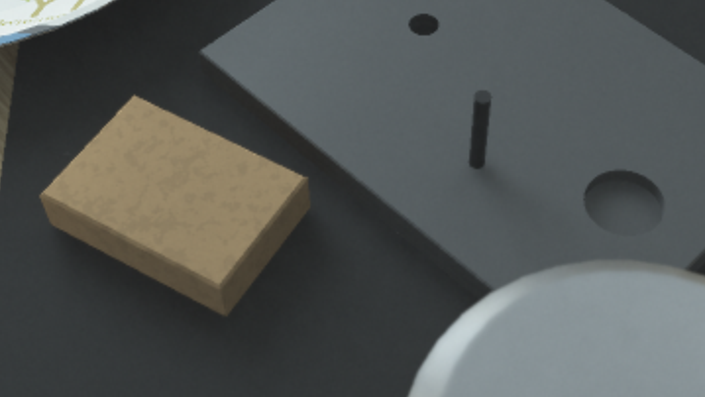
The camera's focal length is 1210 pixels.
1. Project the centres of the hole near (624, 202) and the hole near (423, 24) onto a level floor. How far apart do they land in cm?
7.9
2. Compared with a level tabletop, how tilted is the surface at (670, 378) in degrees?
0
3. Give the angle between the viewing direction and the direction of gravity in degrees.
36
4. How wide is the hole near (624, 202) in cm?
2.0
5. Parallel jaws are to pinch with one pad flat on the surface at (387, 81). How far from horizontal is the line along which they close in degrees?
90
